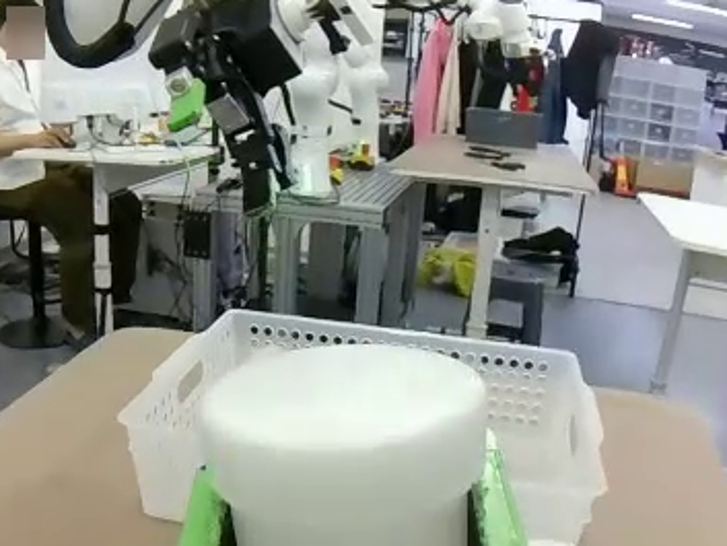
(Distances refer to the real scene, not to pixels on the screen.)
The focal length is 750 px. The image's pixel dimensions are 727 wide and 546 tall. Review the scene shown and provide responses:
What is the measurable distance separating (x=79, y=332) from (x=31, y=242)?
0.411 meters

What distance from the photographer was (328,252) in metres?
2.676

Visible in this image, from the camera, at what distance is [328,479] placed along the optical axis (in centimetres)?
11.2

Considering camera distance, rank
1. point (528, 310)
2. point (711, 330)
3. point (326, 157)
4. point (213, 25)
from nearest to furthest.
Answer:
point (213, 25) < point (326, 157) < point (528, 310) < point (711, 330)

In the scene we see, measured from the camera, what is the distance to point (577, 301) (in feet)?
12.881

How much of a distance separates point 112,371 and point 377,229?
1.557 metres

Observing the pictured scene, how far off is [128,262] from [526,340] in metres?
1.497

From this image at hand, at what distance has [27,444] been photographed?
51.9 centimetres

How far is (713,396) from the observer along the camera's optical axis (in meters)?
2.798

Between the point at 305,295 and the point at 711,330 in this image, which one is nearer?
the point at 305,295

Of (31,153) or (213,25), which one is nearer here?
(213,25)

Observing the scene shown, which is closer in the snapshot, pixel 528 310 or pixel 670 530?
pixel 670 530

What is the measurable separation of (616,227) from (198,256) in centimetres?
386.6

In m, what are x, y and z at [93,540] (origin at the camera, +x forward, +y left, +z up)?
(0.419, 0.166, -0.163)

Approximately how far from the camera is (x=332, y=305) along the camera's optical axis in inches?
105.78

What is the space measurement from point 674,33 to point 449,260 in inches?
122.63

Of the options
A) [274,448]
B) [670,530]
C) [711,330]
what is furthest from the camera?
[711,330]

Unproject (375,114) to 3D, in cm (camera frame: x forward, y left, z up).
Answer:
(303.4, -5.2, 65.2)

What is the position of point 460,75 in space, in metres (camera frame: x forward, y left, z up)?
(3.341, -0.444, 0.908)

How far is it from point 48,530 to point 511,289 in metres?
2.482

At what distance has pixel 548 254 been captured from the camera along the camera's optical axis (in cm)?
394.0

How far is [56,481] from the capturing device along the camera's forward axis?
477mm

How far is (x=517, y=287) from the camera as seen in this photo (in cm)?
277.3
